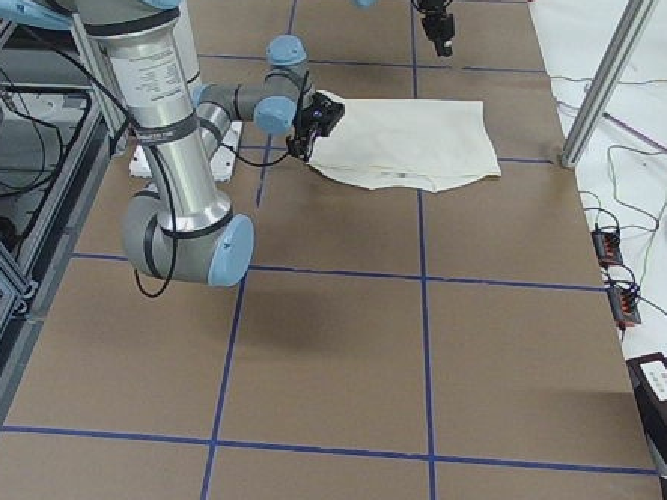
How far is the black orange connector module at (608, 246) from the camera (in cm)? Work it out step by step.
Actual size ≈ 9.3 cm
Endpoints: (604, 227), (613, 264)
Size in the image = √((613 − 604)² + (264 − 227)²) = 38 px
Focal length ≈ 560 px
Depth = focal length × actual size ÷ size in the image = 560 × 9.3 ÷ 38 = 137.1 cm
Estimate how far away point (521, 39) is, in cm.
178.4
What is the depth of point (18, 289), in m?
2.12
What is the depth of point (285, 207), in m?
1.36
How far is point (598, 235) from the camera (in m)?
1.39
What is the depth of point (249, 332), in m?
1.16
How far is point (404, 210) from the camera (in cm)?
135.4
